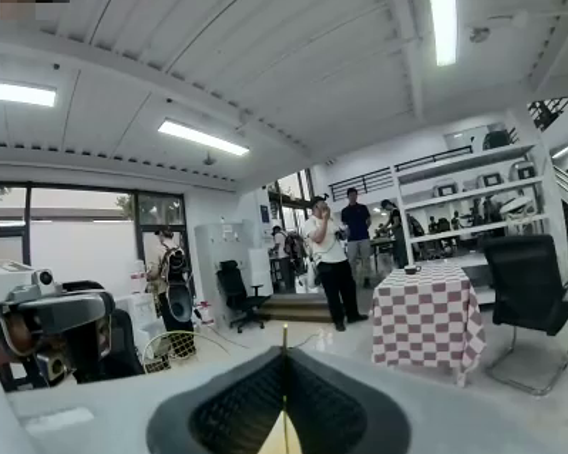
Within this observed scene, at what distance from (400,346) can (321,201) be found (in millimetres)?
1975

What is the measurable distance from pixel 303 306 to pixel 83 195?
4.251 m

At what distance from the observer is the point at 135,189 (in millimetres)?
3544

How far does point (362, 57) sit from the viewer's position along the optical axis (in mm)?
1941

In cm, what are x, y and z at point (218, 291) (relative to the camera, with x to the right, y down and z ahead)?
(-121.7, 118.3, 378.8)

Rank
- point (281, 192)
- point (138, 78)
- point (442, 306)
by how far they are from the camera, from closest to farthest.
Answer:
point (442, 306)
point (138, 78)
point (281, 192)

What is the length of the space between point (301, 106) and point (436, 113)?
7.352ft

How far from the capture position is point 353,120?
10.467 feet

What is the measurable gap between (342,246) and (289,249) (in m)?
2.400

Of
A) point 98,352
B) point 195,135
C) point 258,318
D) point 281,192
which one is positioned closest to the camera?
point 98,352

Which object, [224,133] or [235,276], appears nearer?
[224,133]

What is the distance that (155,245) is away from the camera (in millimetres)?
3701

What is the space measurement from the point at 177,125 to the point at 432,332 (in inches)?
113.02

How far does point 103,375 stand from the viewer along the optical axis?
74.7 centimetres

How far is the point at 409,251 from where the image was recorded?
8.160 feet

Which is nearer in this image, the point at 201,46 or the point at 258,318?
the point at 201,46

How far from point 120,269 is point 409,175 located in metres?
4.710

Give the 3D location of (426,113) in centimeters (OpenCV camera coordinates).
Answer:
(229.8, -187.4, 294.9)

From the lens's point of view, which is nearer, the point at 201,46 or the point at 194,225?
the point at 201,46

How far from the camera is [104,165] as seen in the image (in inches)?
110.17

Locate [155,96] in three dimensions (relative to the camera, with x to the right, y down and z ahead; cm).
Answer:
(-140.4, -147.4, 199.8)

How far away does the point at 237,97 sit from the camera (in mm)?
2335

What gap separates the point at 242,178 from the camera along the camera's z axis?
4.985 metres
